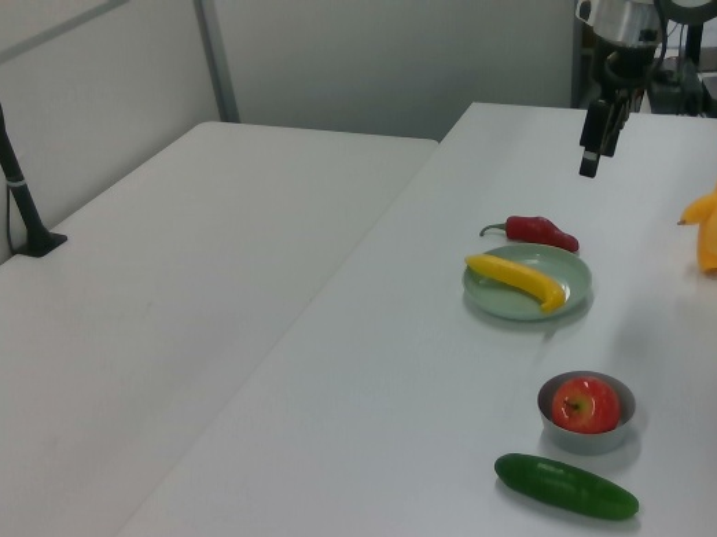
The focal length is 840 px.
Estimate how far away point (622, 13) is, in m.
0.993
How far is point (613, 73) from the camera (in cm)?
103.6
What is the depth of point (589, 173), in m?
1.091
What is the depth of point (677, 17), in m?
0.898
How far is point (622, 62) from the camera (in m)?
1.027
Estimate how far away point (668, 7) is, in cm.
89.3
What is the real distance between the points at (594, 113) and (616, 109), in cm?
5.2
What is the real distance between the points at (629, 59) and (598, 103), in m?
0.064
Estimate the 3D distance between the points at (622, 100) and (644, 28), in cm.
11.2
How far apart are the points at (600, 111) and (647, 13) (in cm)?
12.3
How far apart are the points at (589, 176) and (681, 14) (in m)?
0.255
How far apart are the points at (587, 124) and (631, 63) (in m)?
0.088
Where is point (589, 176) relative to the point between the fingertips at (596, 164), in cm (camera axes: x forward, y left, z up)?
-4.0, 1.7, -2.4
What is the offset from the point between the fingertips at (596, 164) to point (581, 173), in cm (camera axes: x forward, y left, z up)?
-3.7, 2.7, -2.0
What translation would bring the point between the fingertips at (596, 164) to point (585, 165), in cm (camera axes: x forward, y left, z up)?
-5.2, 2.5, -1.2
